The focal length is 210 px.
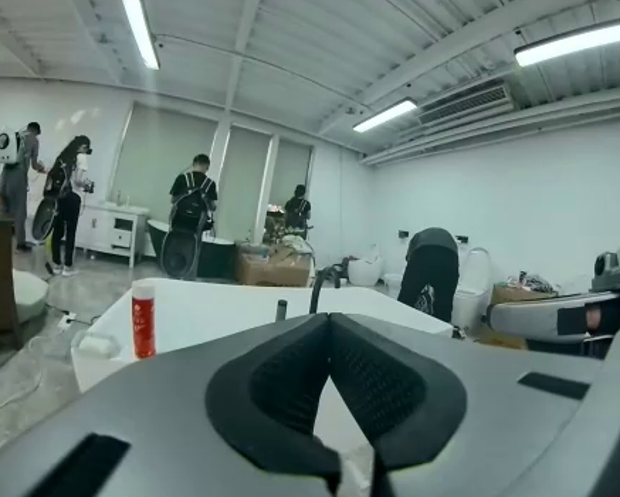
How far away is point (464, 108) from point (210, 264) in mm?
5523

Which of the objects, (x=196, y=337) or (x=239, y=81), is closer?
(x=196, y=337)

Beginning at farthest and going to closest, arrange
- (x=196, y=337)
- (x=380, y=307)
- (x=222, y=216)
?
(x=222, y=216) → (x=380, y=307) → (x=196, y=337)

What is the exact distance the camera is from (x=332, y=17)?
66.61 inches

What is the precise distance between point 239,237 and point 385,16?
4931mm

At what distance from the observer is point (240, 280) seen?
3504mm

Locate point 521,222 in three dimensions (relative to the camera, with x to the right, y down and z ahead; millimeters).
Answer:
(3661, -302, 2721)

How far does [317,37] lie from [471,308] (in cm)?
463.1

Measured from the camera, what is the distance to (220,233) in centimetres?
479.7

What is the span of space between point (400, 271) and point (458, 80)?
4.284m

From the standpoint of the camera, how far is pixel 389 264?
5417mm

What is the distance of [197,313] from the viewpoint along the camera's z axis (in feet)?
4.017

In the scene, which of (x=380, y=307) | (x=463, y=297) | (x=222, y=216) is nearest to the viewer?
(x=380, y=307)

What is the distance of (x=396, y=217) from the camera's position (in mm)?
5275

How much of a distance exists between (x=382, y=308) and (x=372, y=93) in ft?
11.249

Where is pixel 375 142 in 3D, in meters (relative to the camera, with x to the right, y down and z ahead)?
(1.797, -2.910, 5.278)

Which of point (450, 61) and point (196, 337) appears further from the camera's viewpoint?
point (450, 61)

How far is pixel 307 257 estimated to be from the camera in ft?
10.993

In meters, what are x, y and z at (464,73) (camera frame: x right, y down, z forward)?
(2.310, -2.562, 2.053)

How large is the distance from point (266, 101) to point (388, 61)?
2.791 meters

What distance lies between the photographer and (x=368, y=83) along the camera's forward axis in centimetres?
291.9

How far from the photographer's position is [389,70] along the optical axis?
2.486m
